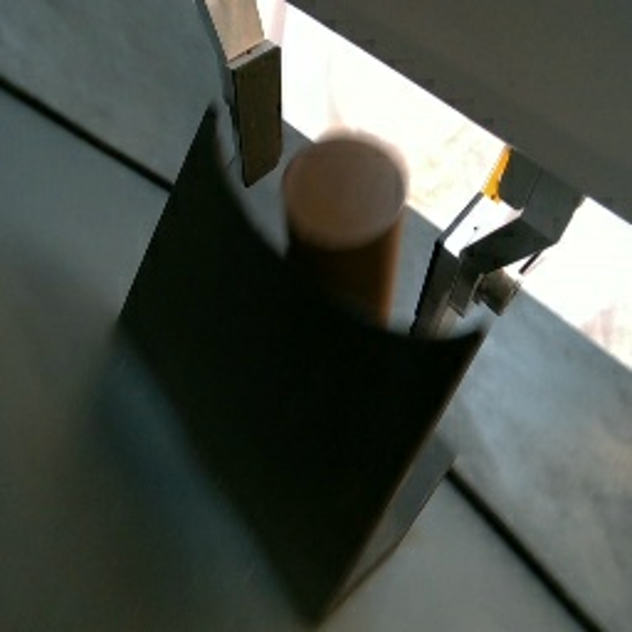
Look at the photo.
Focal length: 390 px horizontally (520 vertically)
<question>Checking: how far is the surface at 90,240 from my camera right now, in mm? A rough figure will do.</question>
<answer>197</answer>
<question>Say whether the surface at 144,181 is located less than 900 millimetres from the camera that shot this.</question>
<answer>yes</answer>
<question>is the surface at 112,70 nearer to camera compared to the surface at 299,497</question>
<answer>no</answer>
